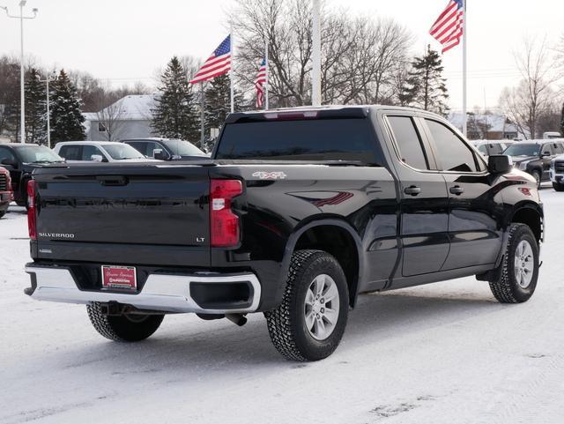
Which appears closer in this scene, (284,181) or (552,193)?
(284,181)

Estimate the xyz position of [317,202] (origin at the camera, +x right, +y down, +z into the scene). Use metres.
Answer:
(0.25, -0.07, 6.11)

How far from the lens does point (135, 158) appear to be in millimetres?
24594

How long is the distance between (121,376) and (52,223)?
3.93 feet

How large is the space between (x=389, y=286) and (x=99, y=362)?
2.36 m

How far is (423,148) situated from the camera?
7586 mm

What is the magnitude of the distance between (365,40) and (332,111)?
67609mm

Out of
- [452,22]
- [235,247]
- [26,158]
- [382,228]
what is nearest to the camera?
[235,247]

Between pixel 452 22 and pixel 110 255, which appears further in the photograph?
pixel 452 22

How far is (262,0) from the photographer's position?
222ft

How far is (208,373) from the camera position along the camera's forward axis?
5.93m

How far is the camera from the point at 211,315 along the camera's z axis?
606 centimetres

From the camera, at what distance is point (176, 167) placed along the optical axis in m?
5.54

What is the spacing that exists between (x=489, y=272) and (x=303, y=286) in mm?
3123

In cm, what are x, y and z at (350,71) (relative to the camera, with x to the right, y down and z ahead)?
(548, -1124, 6950)

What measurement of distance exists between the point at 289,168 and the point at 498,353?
207 centimetres

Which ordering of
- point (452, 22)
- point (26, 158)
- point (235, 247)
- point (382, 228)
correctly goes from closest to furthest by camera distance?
point (235, 247), point (382, 228), point (26, 158), point (452, 22)

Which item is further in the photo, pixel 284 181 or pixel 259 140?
pixel 259 140

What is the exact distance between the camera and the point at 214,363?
6.22 m

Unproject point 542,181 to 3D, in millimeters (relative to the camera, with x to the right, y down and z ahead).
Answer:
(10137, -1201, 33719)

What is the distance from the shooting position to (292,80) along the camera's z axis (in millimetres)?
69500

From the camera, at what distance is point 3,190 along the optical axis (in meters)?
20.8

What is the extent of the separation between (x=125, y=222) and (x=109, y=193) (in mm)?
227
